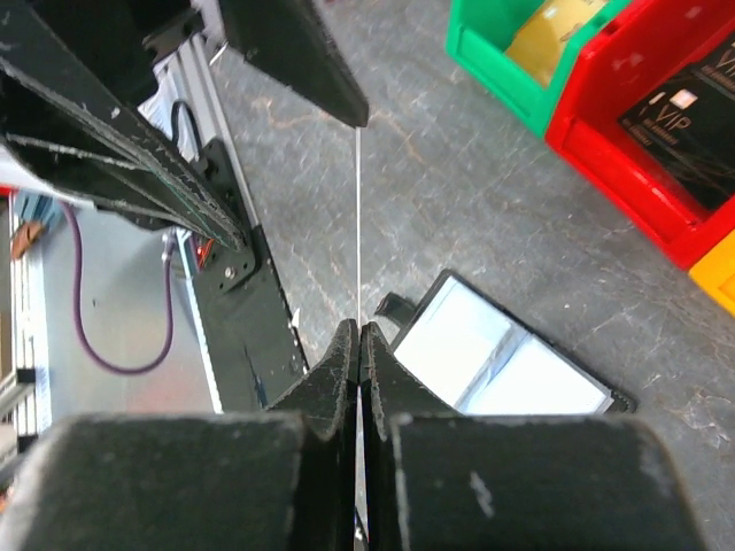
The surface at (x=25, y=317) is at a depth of 30in.
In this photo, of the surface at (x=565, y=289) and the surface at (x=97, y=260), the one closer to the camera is the surface at (x=565, y=289).
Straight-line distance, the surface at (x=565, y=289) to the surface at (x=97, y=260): 26in.
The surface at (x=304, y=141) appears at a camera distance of 19in.
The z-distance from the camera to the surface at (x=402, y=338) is 14in.
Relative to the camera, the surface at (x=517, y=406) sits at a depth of 12in.
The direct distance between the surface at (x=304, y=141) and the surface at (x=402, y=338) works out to 10in.
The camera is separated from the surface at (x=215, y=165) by 21in.
